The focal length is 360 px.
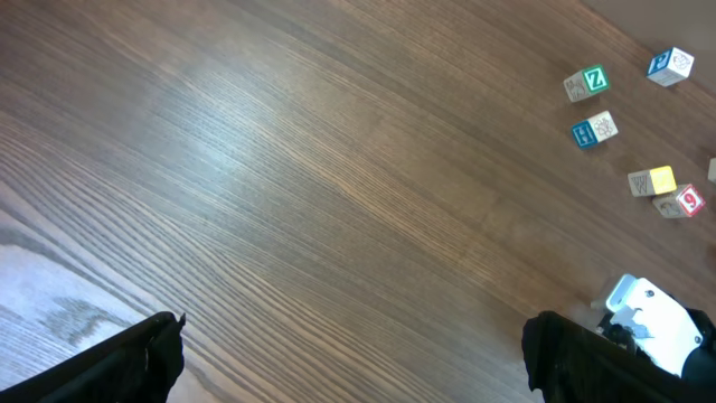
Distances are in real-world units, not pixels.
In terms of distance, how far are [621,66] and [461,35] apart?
0.721 feet

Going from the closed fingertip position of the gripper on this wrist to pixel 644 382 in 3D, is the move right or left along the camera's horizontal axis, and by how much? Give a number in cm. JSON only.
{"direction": "right", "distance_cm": 4.9}

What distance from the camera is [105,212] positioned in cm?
36.7

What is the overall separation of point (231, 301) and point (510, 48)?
441 mm

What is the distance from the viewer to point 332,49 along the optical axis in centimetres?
41.8

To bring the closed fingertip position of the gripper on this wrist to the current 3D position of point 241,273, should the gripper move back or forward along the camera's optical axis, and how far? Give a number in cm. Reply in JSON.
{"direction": "forward", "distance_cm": 28.2}

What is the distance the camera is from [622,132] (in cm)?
45.8

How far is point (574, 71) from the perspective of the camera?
0.458m

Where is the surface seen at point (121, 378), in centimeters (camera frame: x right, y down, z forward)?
(-4.9, 3.6, 7.3)

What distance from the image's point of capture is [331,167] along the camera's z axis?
1.320 ft

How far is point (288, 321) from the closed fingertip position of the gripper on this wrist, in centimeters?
30.6

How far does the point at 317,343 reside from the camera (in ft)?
1.247

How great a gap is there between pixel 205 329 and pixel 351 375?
15.8 centimetres

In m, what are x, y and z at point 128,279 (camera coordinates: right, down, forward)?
(-0.233, 0.077, 0.363)

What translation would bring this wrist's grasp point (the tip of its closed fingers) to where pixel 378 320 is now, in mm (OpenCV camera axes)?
(22, 94, 295)

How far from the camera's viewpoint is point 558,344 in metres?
0.085

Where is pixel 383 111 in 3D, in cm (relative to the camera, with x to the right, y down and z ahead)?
(2.7, -10.4, 41.8)

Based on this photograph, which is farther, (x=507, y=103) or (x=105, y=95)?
(x=507, y=103)

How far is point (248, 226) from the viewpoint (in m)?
0.383

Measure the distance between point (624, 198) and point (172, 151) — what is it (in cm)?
53.3

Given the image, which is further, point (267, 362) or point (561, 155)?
point (561, 155)

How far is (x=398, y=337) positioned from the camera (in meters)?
0.392

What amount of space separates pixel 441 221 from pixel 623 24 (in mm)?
361

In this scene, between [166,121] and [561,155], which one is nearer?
[166,121]

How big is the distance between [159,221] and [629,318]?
17.51 inches
